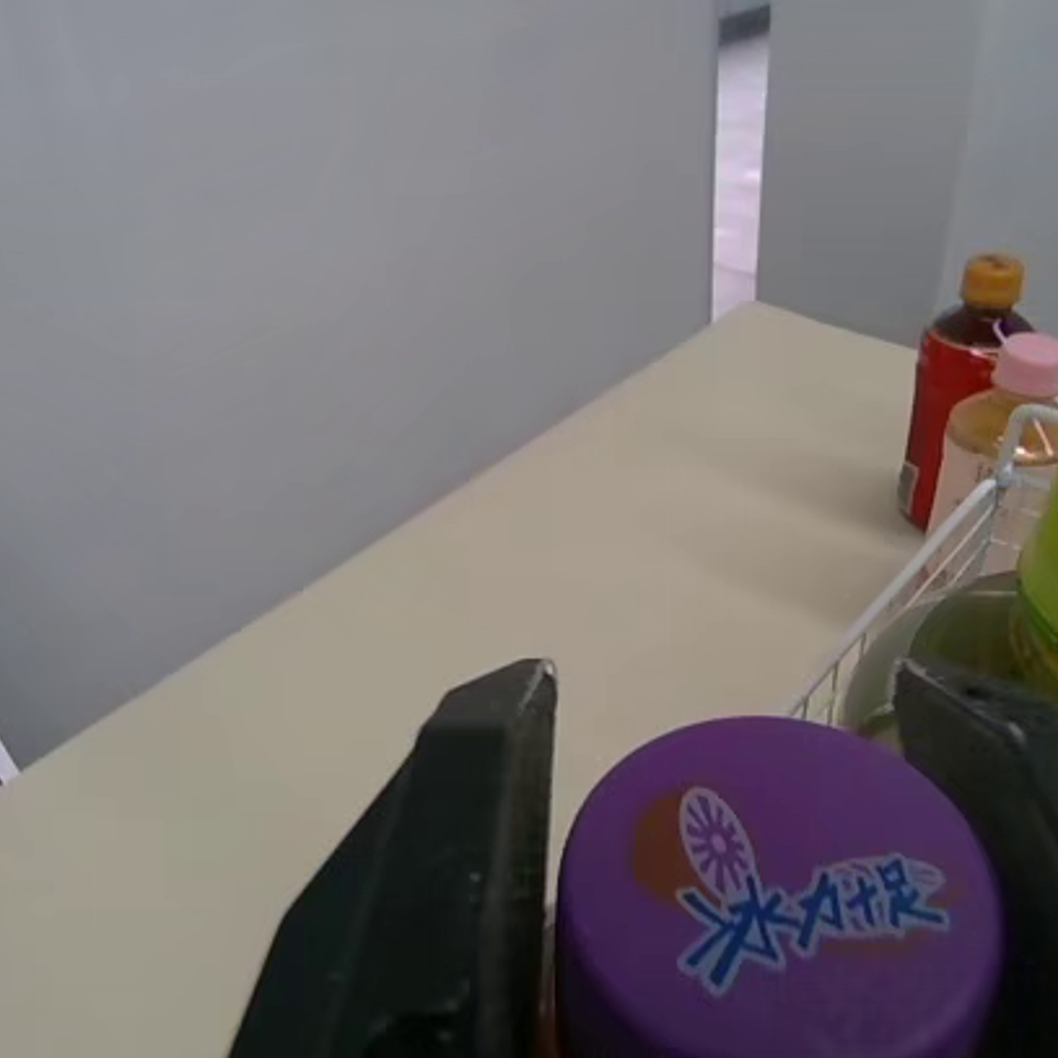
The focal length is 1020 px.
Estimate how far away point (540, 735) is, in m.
0.084
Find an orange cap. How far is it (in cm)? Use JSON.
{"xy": [994, 278], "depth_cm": 49.1}
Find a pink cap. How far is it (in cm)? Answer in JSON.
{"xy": [1035, 359], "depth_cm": 43.1}
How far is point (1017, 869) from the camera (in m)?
0.070
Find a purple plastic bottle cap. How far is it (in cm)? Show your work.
Location: (776, 921)
Opposite edges: (558, 956), (999, 956)
Size in the image = 999 - 558 = 441 px
Actual size ≈ 2.9 cm
Distance from the camera = focal length × actual size / size in the image = 1020 × 2.9 / 441 = 6.7 cm
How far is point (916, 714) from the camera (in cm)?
8.6
